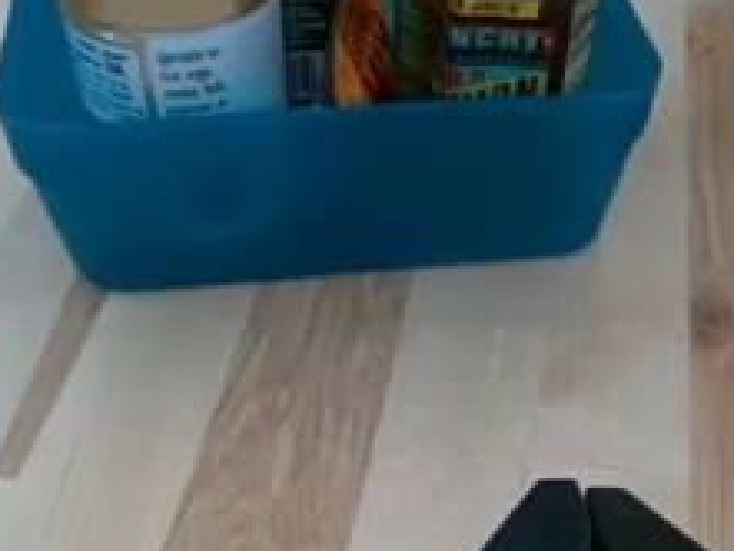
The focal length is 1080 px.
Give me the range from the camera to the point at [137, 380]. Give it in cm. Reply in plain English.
Roughly 31.5 centimeters.
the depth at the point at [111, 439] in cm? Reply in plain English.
Roughly 30.0 centimeters from the viewpoint.
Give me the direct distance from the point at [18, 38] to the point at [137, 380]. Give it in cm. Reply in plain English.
It comes to 10.1 centimeters.
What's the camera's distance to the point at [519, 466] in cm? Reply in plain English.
29.0 centimeters from the camera.
